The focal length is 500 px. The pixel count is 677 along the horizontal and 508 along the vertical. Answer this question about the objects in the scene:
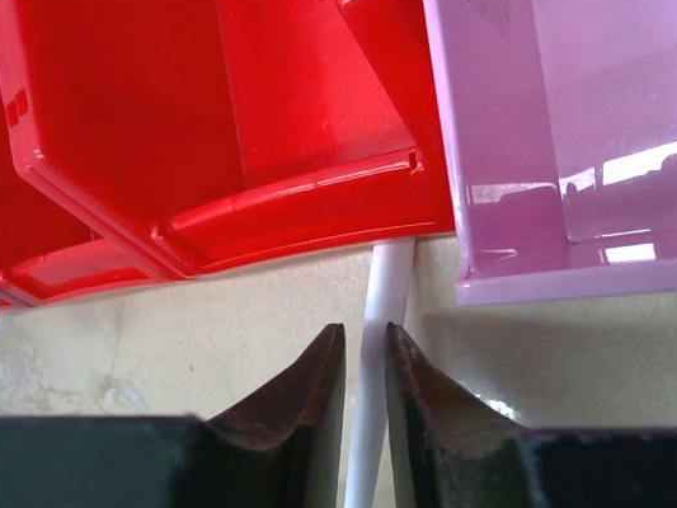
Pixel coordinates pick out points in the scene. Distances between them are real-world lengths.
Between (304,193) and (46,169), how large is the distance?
7.6 centimetres

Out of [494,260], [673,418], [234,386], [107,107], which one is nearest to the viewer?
[494,260]

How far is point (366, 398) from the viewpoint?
17.1 cm

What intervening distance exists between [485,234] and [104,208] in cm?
12.4

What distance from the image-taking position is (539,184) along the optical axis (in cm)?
11.9

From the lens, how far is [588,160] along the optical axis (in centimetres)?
13.2

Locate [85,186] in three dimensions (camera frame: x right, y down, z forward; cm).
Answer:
(-7.6, -2.0, 15.5)

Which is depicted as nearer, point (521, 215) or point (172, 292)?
point (521, 215)

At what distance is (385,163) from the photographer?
0.399 ft

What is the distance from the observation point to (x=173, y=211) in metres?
0.175

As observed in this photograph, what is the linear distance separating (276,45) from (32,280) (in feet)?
0.522

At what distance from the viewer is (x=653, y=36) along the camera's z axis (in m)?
0.121

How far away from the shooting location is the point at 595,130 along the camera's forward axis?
0.130 m

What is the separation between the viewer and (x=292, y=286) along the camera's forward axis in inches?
7.91

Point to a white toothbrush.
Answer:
[377, 381]

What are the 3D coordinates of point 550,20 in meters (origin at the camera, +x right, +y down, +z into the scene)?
(0.058, -0.064, 0.135)

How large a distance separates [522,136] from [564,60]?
39mm

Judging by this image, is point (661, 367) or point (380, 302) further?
point (380, 302)
